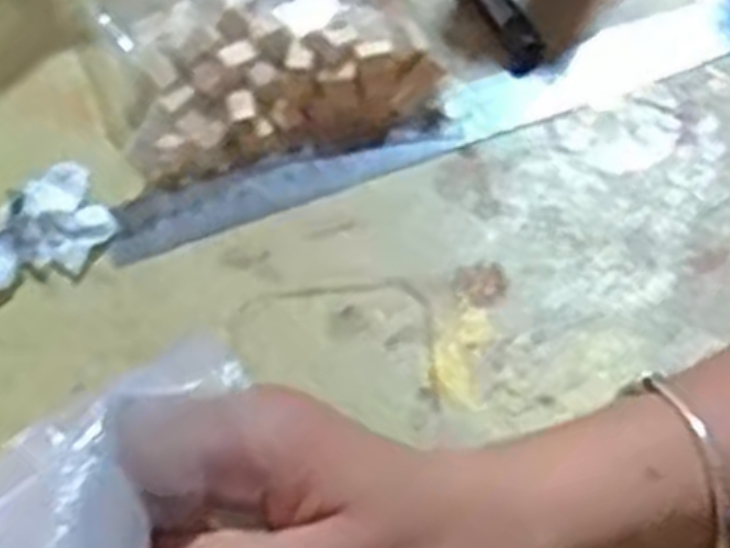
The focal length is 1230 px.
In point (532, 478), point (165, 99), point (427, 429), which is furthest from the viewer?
point (165, 99)

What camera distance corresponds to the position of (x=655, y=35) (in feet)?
1.784

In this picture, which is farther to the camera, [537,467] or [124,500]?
[537,467]

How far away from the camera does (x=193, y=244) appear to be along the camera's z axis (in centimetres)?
50.6

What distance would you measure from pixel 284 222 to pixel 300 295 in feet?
0.112

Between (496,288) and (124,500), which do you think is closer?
(124,500)

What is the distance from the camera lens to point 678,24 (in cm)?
54.3

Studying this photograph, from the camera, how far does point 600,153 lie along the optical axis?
0.514 metres

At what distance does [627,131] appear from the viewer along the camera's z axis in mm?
520

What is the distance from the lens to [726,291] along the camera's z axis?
1.577 feet

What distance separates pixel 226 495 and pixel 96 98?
0.886 ft

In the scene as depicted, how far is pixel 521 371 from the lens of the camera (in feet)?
1.547

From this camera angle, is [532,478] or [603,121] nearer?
[532,478]

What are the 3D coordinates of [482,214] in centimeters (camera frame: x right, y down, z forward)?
(4.8, -2.4, 50.5)

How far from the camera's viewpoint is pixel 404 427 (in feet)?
1.513

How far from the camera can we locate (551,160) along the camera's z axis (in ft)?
1.685

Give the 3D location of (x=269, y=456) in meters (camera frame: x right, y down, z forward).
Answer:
(-0.025, 0.048, 0.323)

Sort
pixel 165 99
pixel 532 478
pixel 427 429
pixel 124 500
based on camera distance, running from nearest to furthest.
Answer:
pixel 124 500
pixel 532 478
pixel 427 429
pixel 165 99

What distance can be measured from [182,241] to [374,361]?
100 millimetres

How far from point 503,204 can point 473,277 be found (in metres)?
0.036

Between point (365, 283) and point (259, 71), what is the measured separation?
10.1cm

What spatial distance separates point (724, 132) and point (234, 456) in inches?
11.36

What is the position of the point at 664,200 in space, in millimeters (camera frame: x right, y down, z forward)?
(122, -30, 503)
